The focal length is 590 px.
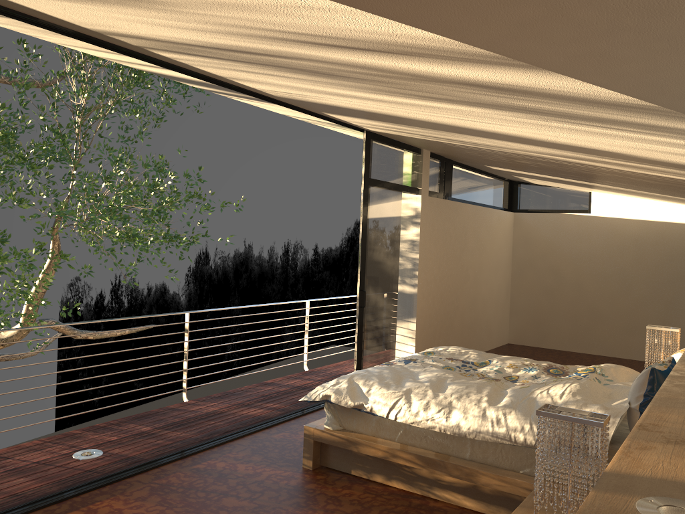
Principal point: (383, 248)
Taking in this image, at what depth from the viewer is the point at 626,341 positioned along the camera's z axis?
8067 millimetres

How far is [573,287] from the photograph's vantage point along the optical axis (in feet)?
27.7

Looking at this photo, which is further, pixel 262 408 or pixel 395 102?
pixel 262 408

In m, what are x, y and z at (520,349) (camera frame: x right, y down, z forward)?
(1.95, 1.45, 8.44)

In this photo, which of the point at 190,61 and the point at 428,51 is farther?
the point at 190,61

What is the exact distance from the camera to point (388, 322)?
597 cm

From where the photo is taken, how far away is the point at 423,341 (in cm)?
658

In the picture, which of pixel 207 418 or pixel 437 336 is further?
pixel 437 336

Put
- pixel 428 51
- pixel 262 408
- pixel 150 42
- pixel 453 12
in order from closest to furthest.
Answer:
pixel 453 12
pixel 428 51
pixel 150 42
pixel 262 408

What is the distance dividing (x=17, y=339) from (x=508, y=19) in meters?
10.2

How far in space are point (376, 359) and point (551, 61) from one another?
4.16 metres

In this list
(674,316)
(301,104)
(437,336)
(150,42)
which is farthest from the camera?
(674,316)

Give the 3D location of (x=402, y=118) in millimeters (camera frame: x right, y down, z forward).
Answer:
(134, -928, 4242)

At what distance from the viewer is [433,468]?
327 centimetres

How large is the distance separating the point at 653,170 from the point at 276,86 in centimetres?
294

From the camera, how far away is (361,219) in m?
5.49

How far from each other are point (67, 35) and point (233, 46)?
107cm

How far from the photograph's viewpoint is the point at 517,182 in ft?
29.5

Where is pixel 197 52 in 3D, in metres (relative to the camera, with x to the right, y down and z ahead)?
(-0.97, -1.02, 3.09)

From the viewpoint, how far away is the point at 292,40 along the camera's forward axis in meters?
2.43

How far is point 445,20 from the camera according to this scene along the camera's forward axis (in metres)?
1.87

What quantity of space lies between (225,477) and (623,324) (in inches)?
245

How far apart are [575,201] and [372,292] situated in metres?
4.18
